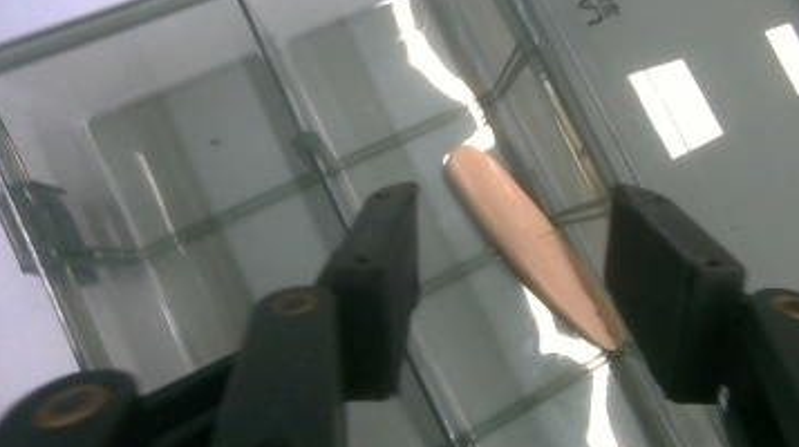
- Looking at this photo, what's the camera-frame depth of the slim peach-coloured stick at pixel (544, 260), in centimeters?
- 15.6 cm
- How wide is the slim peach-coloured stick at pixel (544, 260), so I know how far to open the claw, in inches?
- 0.7 in
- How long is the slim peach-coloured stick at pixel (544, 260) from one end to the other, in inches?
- 3.2 in
